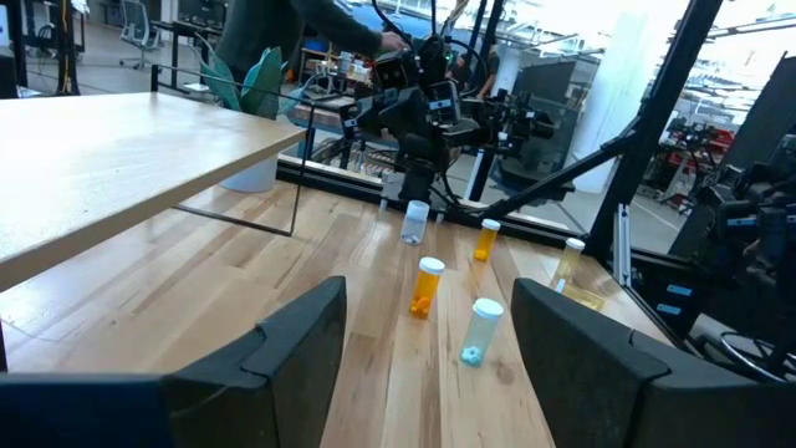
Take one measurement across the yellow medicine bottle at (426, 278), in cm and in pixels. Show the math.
Real size ≈ 6.6 cm
Opposite edges: (415, 315), (433, 259)
Apparent size = sqrt((433 - 415)^2 + (315 - 259)^2) = 59 px
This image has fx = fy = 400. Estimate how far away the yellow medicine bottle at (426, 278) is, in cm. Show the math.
Depth = focal length * real size / apparent size = 400 * 6.6 / 59 = 44.7 cm
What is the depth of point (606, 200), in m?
0.740
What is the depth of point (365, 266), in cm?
52.1
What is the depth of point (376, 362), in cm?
36.1
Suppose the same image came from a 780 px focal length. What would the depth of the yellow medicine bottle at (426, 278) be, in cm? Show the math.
Depth = focal length * real size / apparent size = 780 * 6.6 / 59 = 87.3 cm
